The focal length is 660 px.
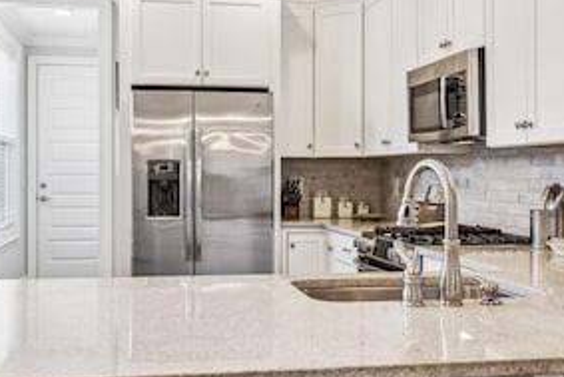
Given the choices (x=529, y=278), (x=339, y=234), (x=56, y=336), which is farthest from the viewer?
(x=339, y=234)

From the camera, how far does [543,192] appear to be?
3038mm

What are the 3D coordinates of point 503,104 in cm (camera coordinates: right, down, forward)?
(94, -36, 282)

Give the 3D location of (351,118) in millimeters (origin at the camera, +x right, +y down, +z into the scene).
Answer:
(468, -476, 4453)

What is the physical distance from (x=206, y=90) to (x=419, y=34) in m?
1.38

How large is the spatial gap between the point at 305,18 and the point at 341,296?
281 cm

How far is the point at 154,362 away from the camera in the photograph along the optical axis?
1171 millimetres

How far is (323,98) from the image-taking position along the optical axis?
4.52 m

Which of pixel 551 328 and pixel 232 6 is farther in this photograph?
pixel 232 6

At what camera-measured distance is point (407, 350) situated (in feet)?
4.10

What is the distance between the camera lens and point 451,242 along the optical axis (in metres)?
1.67

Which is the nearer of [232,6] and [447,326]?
[447,326]

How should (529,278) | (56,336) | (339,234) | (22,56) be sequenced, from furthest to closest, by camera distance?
1. (22,56)
2. (339,234)
3. (529,278)
4. (56,336)

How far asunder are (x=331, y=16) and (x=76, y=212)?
11.8 feet

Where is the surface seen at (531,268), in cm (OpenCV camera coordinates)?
(88, 28, 238)

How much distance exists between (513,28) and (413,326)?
5.61 feet

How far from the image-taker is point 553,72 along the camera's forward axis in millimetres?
2466

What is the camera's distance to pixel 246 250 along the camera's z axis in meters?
4.19

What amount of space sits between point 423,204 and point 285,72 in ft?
4.58

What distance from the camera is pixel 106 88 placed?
14.7 ft

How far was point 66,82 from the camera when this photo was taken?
6693 mm

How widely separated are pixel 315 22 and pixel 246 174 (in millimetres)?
1186

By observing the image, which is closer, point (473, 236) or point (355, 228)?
point (473, 236)
